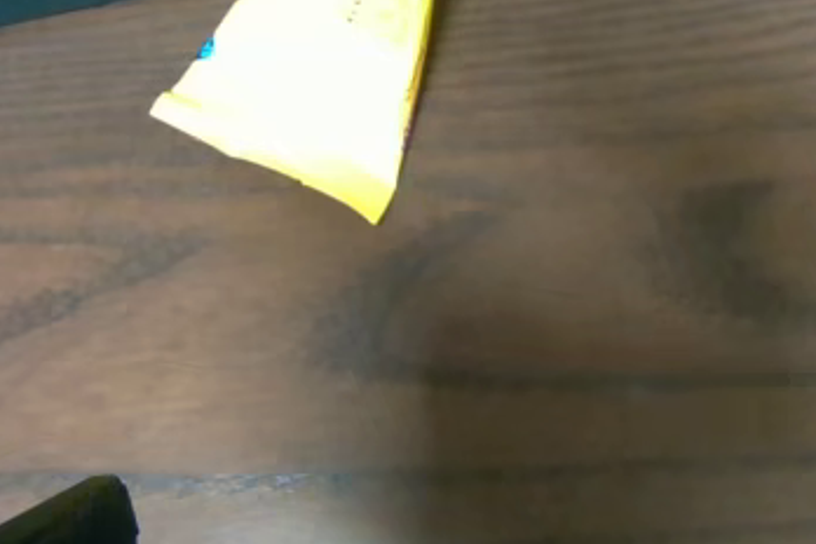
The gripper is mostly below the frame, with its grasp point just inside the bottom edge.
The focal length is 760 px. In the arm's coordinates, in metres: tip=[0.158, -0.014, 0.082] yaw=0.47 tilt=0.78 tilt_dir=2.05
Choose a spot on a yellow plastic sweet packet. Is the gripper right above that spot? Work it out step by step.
Yellow plastic sweet packet: at (296, 92)
Going straight down, the gripper lands at: (498, 536)
Offset right in the picture ≈ -0.054 m
Offset up in the picture ≈ 0.110 m
Picture right, in the arm's axes = (cos(yaw), sin(yaw)) = (cos(0.47), sin(0.47)) = (0.892, 0.453)
Picture up, in the arm's axes = (-sin(yaw), cos(yaw)) = (-0.453, 0.892)
Move = offset right × picture right + offset up × picture up = -0.054 × (0.892, 0.453) + 0.110 × (-0.453, 0.892) = (-0.098, 0.074) m
Goal = tip + move = (0.158, -0.014) + (-0.098, 0.074) = (0.060, 0.060) m
Distance to move = √((-0.098)² + 0.074²) = 0.123 m
Lined up (within 0.02 m)? 0.123 ≥ 0.02, so no
